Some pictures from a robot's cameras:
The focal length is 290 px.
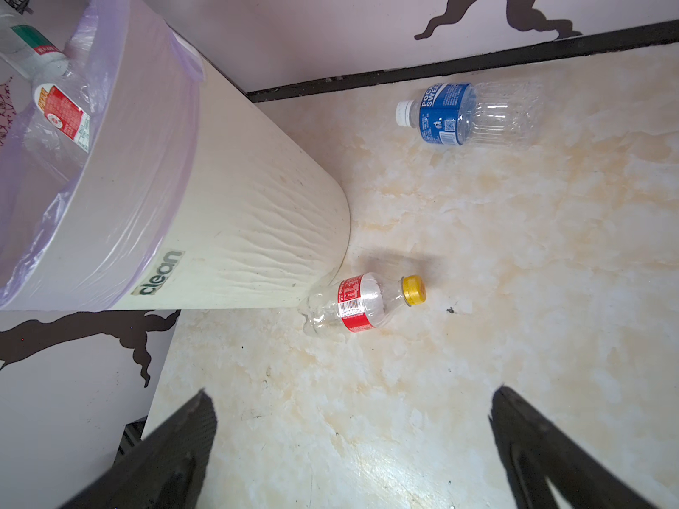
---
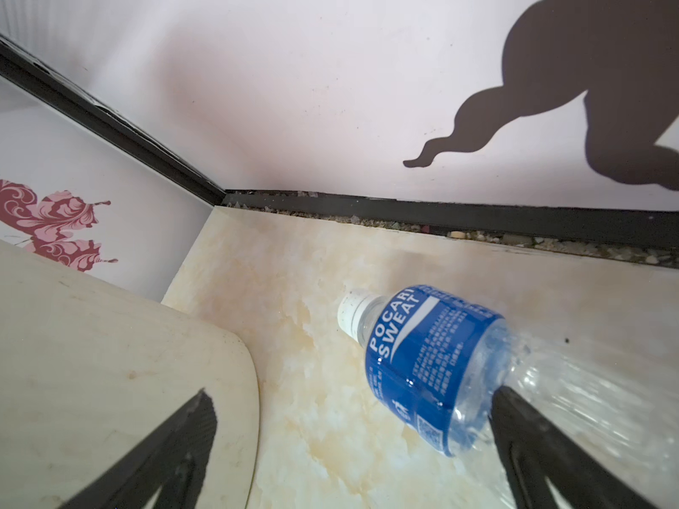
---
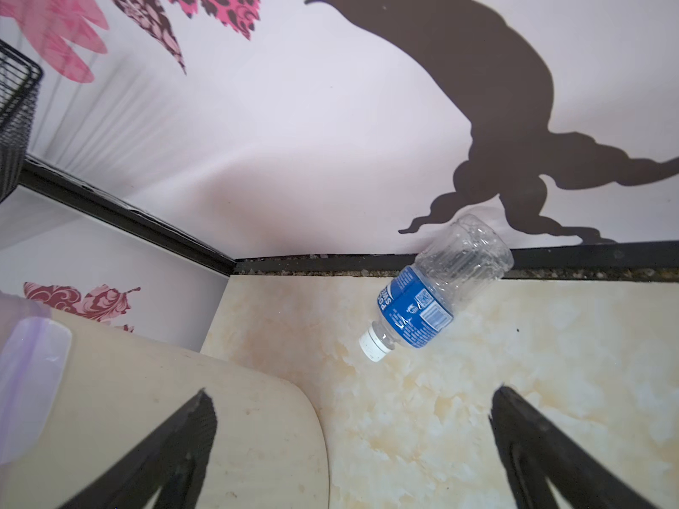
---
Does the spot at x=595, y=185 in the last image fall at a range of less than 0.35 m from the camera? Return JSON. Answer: {"estimate": true}
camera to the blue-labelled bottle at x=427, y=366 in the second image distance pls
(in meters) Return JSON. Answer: {"estimate_m": 0.118}
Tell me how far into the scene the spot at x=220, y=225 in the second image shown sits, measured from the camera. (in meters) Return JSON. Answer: {"estimate_m": 0.476}
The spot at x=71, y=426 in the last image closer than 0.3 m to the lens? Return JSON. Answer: {"estimate": true}
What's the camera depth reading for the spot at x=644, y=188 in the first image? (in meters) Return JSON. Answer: {"estimate_m": 0.247}
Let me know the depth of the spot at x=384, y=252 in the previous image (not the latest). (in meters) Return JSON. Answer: {"estimate_m": 0.241}
